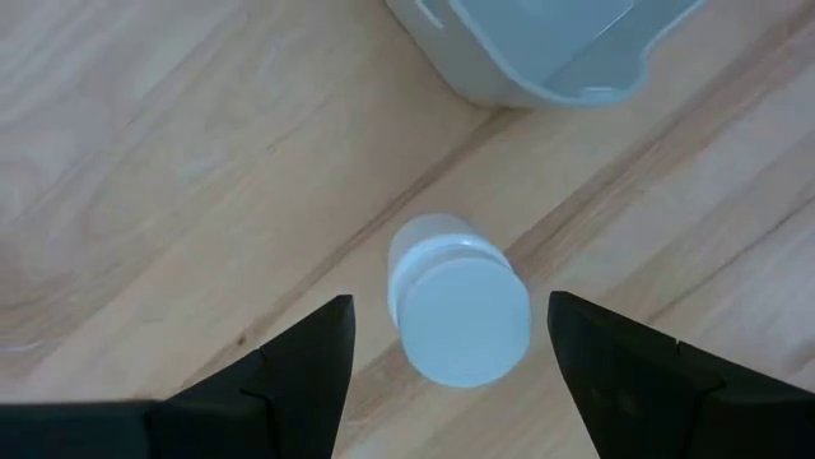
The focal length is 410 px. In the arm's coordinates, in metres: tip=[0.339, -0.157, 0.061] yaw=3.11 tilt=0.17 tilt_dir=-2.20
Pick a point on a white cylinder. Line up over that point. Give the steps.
White cylinder: pixel (456, 291)
Going straight down, the gripper lands at: (449, 305)
Offset right in the picture ≈ 0.002 m
Offset up in the picture ≈ 0.006 m
Picture right, in the arm's axes = (cos(yaw), sin(yaw)) = (cos(3.11), sin(3.11)) = (-1.000, 0.032)
Picture up, in the arm's axes = (-sin(yaw), cos(yaw)) = (-0.032, -1.000)
Move = offset right × picture right + offset up × picture up = 0.002 × (-1.000, 0.032) + 0.006 × (-0.032, -1.000) = (-0.002, -0.006) m
Goal = tip + move = (0.339, -0.157) + (-0.002, -0.006) = (0.337, -0.163) m
Distance to move = √((-0.002)² + (-0.006)²) = 0.006 m
Lined up before the move (within 0.02 m)? 0.006 < 0.02, so yes
